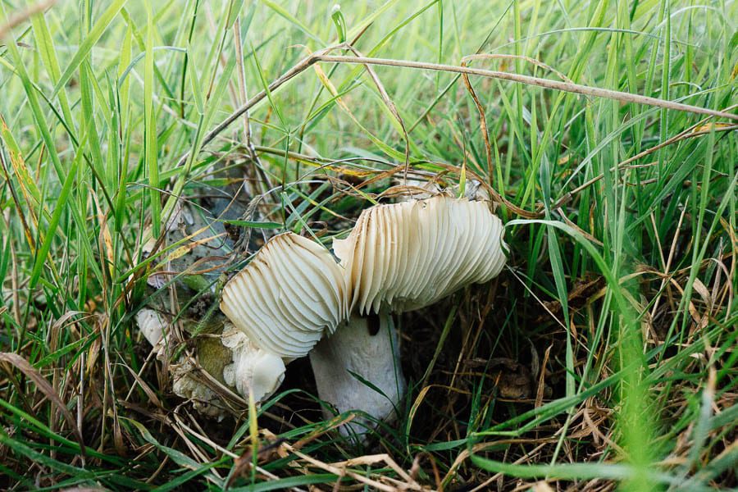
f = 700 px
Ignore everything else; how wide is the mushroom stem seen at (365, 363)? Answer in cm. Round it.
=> 3
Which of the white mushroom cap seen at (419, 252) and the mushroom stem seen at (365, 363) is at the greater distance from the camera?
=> mushroom stem
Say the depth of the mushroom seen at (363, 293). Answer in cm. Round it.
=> 24
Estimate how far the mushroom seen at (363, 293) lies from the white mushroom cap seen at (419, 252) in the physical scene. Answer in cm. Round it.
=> 3
